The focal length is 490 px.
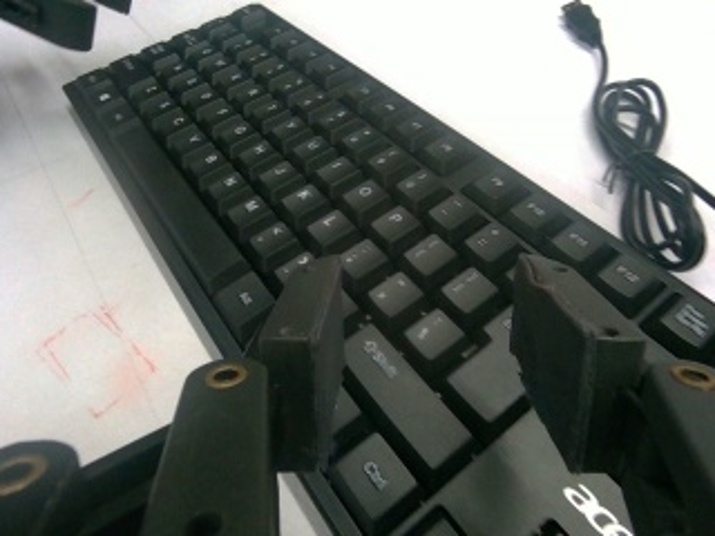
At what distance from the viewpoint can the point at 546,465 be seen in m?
0.12

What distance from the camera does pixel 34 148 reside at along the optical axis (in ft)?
0.87

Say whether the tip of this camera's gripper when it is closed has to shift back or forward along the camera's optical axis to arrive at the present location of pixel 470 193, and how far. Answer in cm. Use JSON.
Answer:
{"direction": "forward", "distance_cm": 7.1}

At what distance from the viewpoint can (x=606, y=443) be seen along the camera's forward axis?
0.239ft

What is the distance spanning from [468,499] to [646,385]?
0.224 ft

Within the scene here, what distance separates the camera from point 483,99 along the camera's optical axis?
252 millimetres

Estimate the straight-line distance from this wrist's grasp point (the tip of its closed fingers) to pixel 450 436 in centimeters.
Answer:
4.2

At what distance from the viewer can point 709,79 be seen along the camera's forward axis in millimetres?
246

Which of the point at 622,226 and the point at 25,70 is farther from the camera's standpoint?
the point at 25,70

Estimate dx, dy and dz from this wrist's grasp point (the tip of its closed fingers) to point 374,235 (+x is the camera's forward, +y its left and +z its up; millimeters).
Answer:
(62, 9, 18)

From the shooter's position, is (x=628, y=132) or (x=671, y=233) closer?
(x=671, y=233)

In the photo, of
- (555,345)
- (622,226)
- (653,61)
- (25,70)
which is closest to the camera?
(555,345)

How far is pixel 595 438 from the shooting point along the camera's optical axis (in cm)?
7.3

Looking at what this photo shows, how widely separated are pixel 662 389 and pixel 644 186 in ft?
0.51

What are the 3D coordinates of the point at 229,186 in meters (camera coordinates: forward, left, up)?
(0.199, 0.051, 0.033)

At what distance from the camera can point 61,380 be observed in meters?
0.17

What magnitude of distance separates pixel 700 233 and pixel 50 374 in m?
0.23

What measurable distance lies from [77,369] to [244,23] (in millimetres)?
216

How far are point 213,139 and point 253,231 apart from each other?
6.7cm

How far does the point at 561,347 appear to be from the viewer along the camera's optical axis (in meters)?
0.08

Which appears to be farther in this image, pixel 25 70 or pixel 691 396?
pixel 25 70

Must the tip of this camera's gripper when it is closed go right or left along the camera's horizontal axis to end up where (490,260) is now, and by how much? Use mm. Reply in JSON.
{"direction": "right", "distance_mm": 28}

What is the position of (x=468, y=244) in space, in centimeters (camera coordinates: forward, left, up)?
(16.2, -3.8, 0.8)

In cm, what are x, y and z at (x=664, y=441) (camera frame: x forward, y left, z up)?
(5.9, -3.9, -2.2)

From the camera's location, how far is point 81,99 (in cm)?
26.5

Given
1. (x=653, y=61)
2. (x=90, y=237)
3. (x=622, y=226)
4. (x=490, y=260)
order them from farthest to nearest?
1. (x=653, y=61)
2. (x=90, y=237)
3. (x=622, y=226)
4. (x=490, y=260)

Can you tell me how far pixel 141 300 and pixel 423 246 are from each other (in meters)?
0.11
